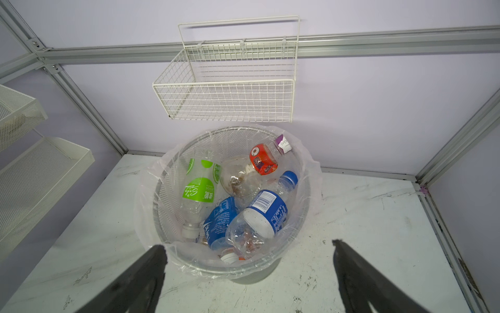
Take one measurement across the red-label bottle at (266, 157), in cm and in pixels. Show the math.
True size: about 7.5 cm
Opposite edges: (252, 164), (289, 146)
Size in the image = sqrt((289 - 252)^2 + (164 - 146)^2) = 41 px
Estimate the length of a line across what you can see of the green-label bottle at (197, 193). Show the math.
True size: about 5.9 cm
Opposite edges: (183, 191), (214, 197)
Size in the image = sqrt((214 - 183)^2 + (197 - 191)^2) = 32 px
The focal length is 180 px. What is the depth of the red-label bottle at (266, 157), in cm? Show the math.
Distance = focal length * true size / size in the image = 180 * 7.5 / 41 = 32.9 cm
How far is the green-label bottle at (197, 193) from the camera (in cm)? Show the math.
Distance = focal length * true size / size in the image = 180 * 5.9 / 32 = 33.2 cm
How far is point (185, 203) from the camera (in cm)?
33.3
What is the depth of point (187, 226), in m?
0.333
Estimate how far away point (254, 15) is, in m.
0.367
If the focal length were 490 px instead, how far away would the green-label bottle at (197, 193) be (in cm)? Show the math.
Distance = focal length * true size / size in the image = 490 * 5.9 / 32 = 90.3 cm
